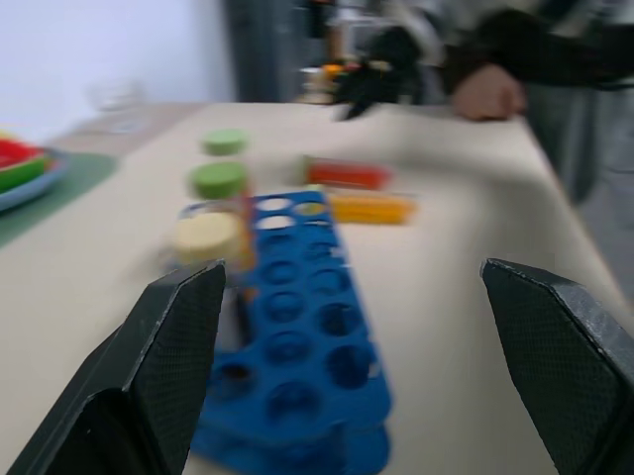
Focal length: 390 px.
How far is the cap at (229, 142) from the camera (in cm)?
29.2
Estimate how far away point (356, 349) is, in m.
0.215
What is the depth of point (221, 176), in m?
0.241
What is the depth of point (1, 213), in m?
0.466
